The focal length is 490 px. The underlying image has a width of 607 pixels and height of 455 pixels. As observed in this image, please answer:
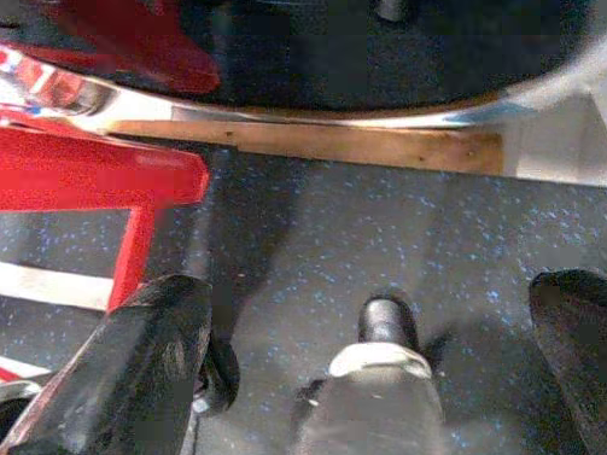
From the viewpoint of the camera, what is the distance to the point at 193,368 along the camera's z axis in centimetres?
8.5

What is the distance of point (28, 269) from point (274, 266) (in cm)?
37.4

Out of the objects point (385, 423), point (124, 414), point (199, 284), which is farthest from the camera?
point (385, 423)

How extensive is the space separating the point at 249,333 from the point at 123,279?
187mm

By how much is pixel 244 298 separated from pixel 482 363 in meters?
0.306

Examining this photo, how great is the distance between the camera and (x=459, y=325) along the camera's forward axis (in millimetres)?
592

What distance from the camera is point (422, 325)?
1.969 ft

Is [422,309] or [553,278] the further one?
[422,309]

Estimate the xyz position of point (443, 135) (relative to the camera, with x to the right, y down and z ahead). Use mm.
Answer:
(186, -122, 658)

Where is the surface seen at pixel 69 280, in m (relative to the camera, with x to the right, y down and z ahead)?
(-0.338, 0.077, 0.692)

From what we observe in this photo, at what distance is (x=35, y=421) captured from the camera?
0.056m

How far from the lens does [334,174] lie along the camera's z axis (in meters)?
0.621

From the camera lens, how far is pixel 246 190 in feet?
2.104

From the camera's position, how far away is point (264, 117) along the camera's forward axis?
0.624 meters

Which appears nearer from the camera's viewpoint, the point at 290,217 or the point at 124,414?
the point at 124,414

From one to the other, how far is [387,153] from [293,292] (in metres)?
0.226

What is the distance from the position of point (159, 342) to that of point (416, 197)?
0.558 meters

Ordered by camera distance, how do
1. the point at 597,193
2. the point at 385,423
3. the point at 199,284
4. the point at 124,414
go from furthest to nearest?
1. the point at 597,193
2. the point at 385,423
3. the point at 199,284
4. the point at 124,414

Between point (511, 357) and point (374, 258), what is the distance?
198 mm

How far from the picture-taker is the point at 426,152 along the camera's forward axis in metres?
0.660

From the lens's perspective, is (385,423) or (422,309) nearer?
(385,423)

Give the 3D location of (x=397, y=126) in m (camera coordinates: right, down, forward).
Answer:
(0.124, -0.134, 0.655)

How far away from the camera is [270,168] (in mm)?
637
